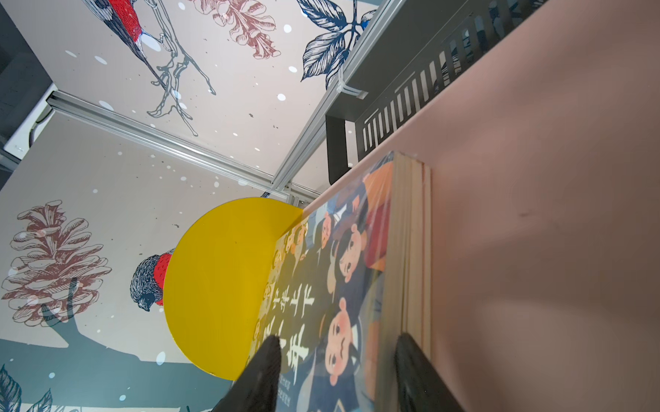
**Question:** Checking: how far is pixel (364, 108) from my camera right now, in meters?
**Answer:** About 0.386 meters.

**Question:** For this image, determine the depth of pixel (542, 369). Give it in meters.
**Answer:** I'd say 0.072 meters.

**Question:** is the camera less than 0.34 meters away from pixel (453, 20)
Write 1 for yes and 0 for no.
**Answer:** 1

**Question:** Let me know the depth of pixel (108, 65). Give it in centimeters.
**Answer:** Looks like 49.7 centimeters.

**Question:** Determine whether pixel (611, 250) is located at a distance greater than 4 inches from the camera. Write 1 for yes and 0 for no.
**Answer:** 0

